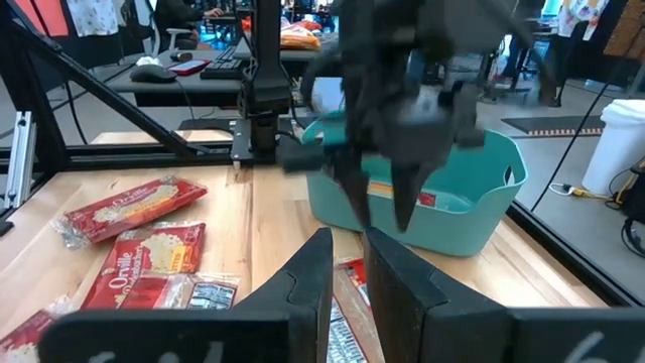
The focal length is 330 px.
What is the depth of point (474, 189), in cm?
50.5
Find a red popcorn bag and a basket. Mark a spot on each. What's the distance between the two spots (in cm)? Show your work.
Red popcorn bag: pixel (162, 291), depth ≈ 32.0 cm
Basket: pixel (469, 192), depth ≈ 51.3 cm
Offset across the image ≈ 40.1 cm
Depth offset = 51.3 − 32.0 = 19.3 cm
Distance = √(offset across the image² + depth offset²) = √(40.1² + 19.3²) = 44.5 cm
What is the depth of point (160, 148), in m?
0.61
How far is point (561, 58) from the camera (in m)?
3.87
